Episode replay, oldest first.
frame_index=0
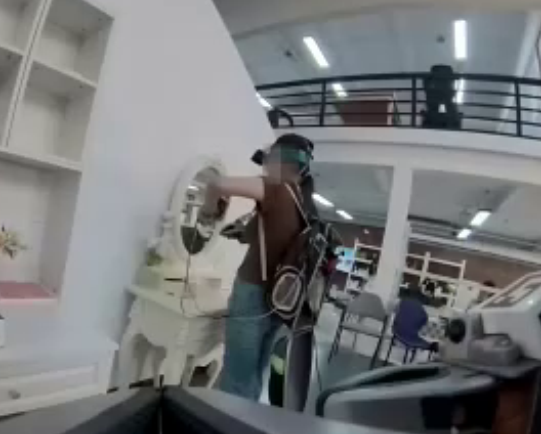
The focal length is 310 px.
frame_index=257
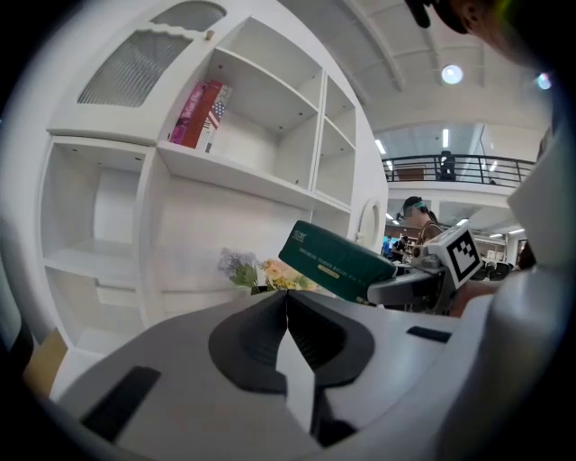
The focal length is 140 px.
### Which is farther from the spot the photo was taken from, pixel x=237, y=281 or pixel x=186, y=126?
pixel x=237, y=281

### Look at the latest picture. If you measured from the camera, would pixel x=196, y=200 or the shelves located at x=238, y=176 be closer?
the shelves located at x=238, y=176

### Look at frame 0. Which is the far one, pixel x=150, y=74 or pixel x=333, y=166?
pixel x=333, y=166

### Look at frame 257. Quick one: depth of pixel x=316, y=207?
roughly 0.63 m

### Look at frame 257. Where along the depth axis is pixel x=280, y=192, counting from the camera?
roughly 0.44 m

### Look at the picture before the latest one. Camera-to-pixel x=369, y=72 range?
roughly 4.92 m

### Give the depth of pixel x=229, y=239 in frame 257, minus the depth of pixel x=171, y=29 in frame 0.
-1.08 m

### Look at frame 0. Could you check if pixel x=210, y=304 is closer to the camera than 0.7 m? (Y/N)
N

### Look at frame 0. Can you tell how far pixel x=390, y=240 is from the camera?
roughly 4.06 m

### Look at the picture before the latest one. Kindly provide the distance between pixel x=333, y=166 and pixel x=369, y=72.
roughly 1.69 m

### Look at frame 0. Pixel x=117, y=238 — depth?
roughly 1.40 m

